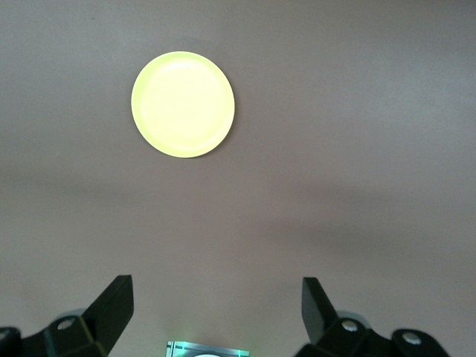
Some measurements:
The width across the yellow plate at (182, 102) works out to 7.3 inches.
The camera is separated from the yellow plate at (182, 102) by 20.7 inches.
